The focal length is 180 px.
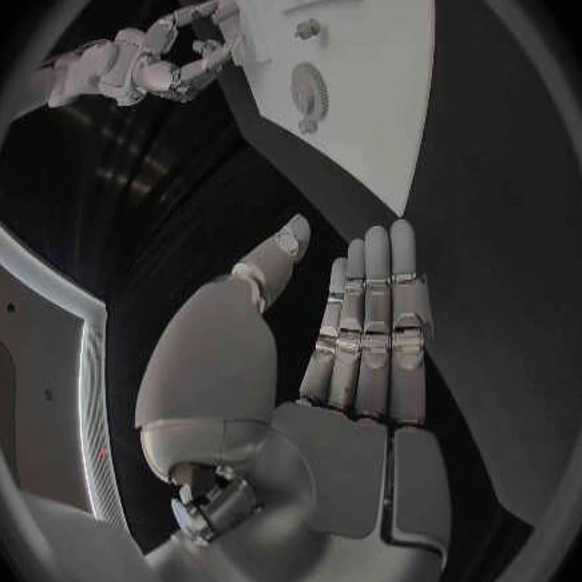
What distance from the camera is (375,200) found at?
0.648 feet

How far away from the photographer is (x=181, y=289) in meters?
1.034

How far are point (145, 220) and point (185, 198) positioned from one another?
35.9cm

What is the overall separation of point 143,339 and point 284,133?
1.289m

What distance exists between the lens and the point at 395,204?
6.42 inches

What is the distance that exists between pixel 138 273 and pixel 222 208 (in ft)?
2.606

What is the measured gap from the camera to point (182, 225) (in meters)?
1.198

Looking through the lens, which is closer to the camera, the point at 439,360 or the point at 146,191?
the point at 439,360

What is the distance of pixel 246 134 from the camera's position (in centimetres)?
50.0

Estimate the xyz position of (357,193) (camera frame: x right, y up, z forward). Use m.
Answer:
(0.088, 0.104, 0.222)

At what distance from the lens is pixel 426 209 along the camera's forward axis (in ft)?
0.447

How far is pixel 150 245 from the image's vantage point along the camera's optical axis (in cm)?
119.6

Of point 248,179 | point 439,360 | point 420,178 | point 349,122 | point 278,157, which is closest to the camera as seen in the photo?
point 420,178

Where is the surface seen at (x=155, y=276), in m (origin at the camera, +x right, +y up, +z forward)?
(-0.970, 0.094, 1.112)

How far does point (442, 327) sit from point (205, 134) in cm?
157.5

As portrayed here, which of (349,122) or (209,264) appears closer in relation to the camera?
(349,122)

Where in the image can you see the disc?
(311, 97)

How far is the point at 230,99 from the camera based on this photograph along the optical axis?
422mm
